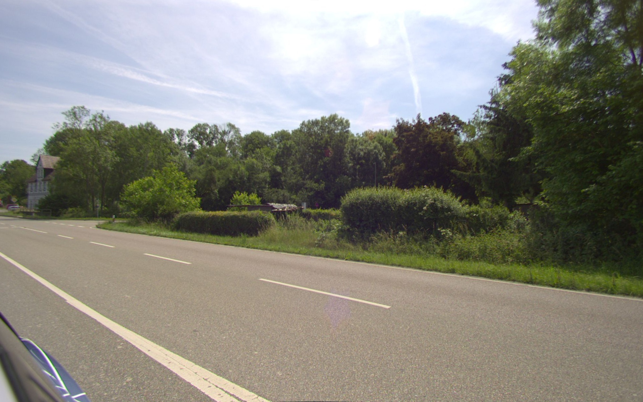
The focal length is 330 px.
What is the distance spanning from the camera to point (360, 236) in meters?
13.0

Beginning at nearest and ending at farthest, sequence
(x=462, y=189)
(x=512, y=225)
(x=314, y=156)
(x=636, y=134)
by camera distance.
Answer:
(x=636, y=134)
(x=512, y=225)
(x=462, y=189)
(x=314, y=156)

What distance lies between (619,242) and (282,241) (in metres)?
11.3

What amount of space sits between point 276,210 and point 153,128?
106 feet

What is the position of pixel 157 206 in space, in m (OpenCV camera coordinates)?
(-13.11, 0.55, 27.48)

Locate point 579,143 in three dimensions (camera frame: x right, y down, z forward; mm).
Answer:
(7188, -1489, 9146)

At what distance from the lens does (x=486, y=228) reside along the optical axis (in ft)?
34.7

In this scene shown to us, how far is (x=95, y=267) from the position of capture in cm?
853

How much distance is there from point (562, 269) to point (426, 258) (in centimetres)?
316

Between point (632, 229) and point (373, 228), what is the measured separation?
25.0 feet

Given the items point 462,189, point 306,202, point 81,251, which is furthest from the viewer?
point 306,202

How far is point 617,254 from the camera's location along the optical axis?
25.5 feet

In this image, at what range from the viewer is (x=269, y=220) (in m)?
18.1

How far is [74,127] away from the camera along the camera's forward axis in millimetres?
51538

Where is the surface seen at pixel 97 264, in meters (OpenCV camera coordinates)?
(-5.85, 1.68, 8.94)

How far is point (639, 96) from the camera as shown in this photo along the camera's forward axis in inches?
294

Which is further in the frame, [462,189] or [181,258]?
[462,189]

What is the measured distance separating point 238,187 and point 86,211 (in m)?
25.2

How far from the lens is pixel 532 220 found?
9.91 m

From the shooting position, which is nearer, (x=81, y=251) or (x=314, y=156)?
(x=81, y=251)

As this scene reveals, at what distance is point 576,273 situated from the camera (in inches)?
282

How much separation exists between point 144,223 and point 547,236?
27.3 m

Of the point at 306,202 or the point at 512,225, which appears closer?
the point at 512,225
